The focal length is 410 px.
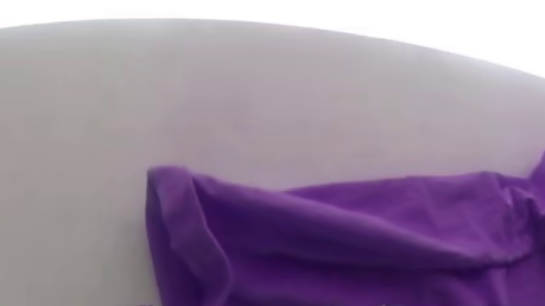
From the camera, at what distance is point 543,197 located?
0.31 meters

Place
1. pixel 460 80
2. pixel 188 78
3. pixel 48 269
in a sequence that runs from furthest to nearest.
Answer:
pixel 460 80 > pixel 188 78 > pixel 48 269

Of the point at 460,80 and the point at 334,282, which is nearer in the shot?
the point at 334,282

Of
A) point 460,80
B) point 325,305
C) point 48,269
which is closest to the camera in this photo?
point 48,269

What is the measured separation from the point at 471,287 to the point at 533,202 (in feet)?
0.37

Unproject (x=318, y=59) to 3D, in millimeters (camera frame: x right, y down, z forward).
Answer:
(35, -71, 305)

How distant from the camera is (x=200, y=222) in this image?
7.50 inches

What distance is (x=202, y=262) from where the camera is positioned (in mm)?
192

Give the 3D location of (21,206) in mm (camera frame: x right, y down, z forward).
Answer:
(-130, 24, 183)

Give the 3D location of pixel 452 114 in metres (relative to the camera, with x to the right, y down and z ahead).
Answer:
(0.163, -0.039, 0.347)

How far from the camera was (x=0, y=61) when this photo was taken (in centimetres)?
20.9

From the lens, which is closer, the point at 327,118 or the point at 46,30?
the point at 46,30

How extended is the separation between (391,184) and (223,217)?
123 millimetres

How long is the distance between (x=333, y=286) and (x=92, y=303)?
13.2 cm

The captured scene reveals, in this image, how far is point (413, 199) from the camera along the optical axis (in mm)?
269

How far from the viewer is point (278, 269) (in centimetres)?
21.2

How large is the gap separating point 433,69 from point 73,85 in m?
0.31

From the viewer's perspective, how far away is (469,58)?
40.3 cm

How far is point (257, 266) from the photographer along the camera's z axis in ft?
0.69

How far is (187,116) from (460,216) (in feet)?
0.67

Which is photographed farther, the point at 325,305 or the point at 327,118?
the point at 327,118

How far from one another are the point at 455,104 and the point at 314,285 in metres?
0.23

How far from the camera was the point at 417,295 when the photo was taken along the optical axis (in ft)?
0.80
